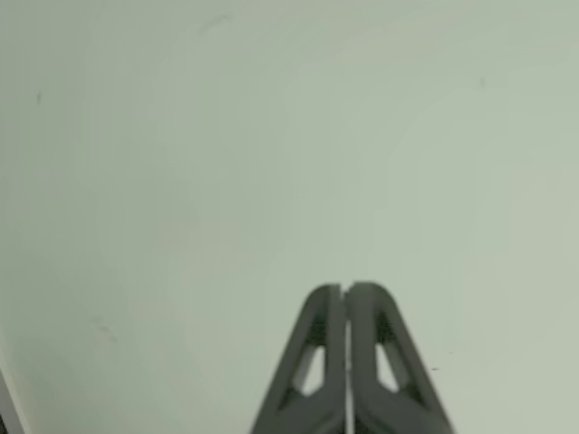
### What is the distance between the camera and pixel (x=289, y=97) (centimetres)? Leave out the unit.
64.2

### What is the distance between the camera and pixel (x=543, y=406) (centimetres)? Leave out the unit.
80.8

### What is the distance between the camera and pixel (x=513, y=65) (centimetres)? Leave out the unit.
60.5

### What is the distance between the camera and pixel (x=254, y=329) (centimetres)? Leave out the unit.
79.0

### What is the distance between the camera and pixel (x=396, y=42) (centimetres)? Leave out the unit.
60.6

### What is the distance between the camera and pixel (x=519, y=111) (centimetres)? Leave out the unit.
62.6

